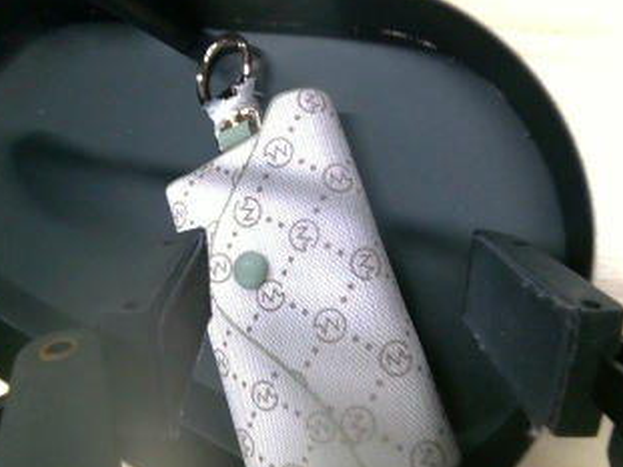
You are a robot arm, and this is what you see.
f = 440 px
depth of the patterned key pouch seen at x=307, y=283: 10.9 cm
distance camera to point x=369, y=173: 13.5 cm
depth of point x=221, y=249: 10.6 cm
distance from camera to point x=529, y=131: 11.7 cm
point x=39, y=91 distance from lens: 19.7 cm
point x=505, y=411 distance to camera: 11.9 cm
